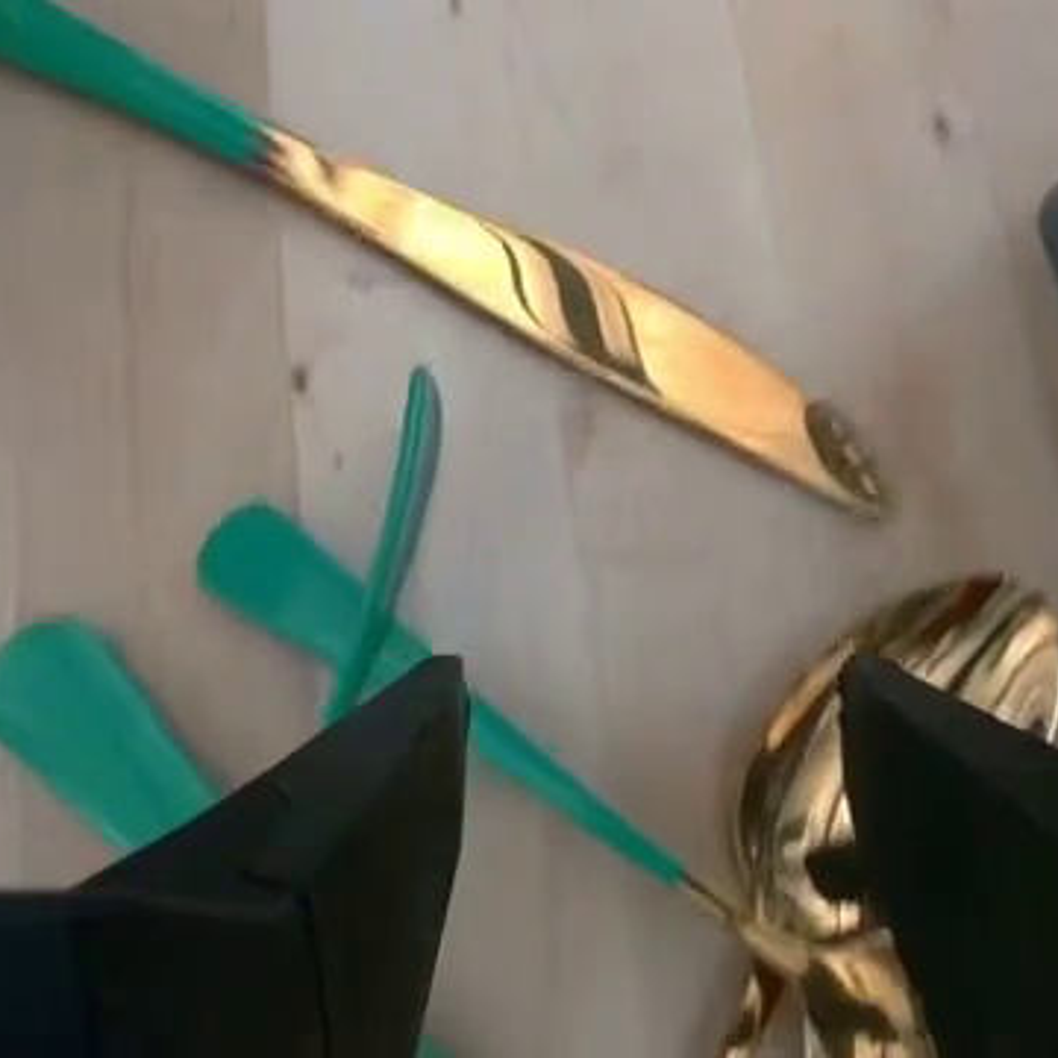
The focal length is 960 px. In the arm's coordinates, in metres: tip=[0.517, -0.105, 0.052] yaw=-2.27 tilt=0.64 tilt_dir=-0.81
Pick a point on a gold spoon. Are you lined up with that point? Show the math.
Gold spoon: at (971, 630)
Going straight down, the gripper lands at: (589, 732)
Error right in the image: about 0.054 m
Error up in the image: about 0.012 m
Image right, in the arm's axes = (cos(yaw), sin(yaw)) = (cos(-2.27), sin(-2.27)) = (-0.644, -0.765)
Image up, in the arm's axes = (-sin(yaw), cos(yaw)) = (0.765, -0.644)
Move = error right * image right + error up * image up = 0.054 * (-0.644, -0.765) + 0.012 * (0.765, -0.644) = (-0.026, -0.049) m
Goal = tip + move = (0.517, -0.105) + (-0.026, -0.049) = (0.491, -0.154) m
Distance to move = sqrt((-0.026)^2 + (-0.049)^2) = 0.055 m
Lined up (within 0.02 m)? 0.055 >= 0.02, so no
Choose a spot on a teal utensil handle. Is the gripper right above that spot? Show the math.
Teal utensil handle: at (271, 574)
Going straight down, the gripper lands at: (589, 732)
Error right in the image: about -0.054 m
Error up in the image: about 0.024 m
Image right, in the arm's axes = (cos(yaw), sin(yaw)) = (cos(-2.27), sin(-2.27)) = (-0.644, -0.765)
Image up, in the arm's axes = (-sin(yaw), cos(yaw)) = (0.765, -0.644)
Move = error right * image right + error up * image up = -0.054 * (-0.644, -0.765) + 0.024 * (0.765, -0.644) = (0.053, 0.026) m
Goal = tip + move = (0.517, -0.105) + (0.053, 0.026) = (0.570, -0.079) m
Distance to move = sqrt(0.053^2 + 0.026^2) = 0.059 m
Lined up (within 0.02 m)? 0.059 >= 0.02, so no
